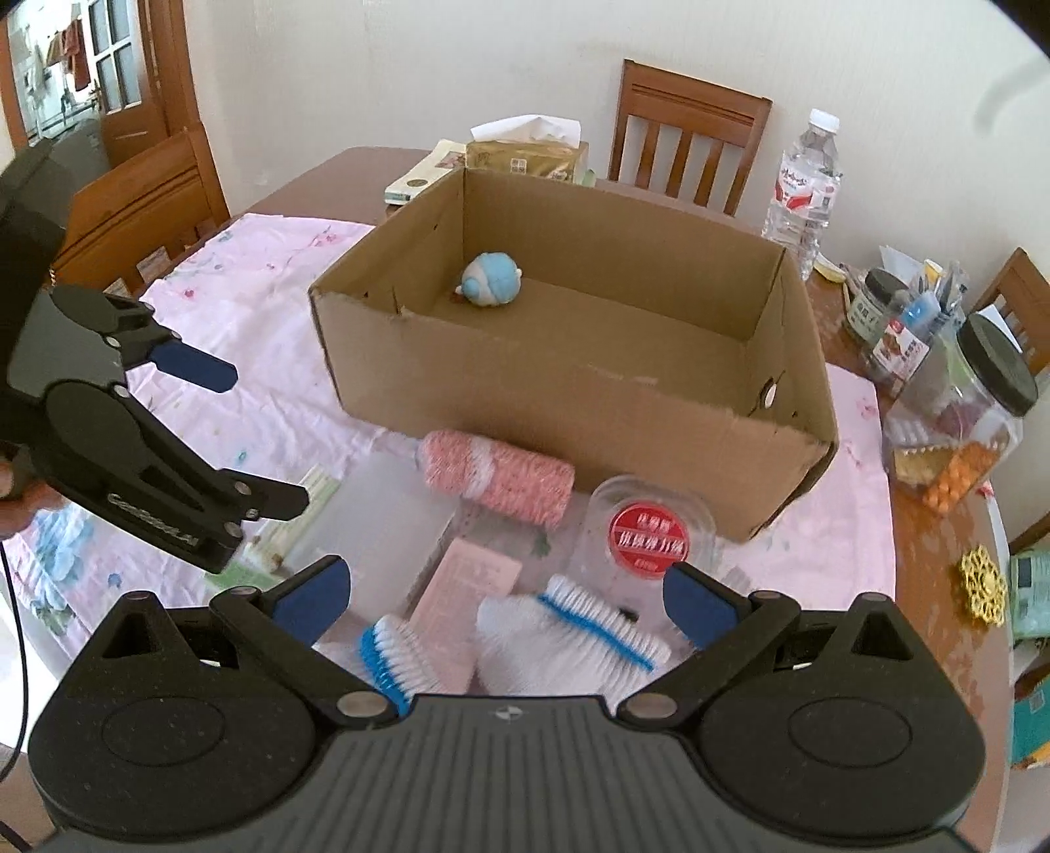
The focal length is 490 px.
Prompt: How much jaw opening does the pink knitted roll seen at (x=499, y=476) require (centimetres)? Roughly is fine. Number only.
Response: 3

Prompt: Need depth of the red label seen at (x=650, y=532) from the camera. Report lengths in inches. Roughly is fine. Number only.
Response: 10

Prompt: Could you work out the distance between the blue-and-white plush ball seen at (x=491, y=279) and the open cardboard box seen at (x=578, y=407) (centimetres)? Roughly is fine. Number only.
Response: 19

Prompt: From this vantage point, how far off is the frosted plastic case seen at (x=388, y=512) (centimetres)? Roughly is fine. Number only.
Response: 25

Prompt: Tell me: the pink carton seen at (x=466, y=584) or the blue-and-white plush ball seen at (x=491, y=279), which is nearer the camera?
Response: pink carton

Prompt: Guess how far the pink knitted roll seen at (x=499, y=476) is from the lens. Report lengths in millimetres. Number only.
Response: 244

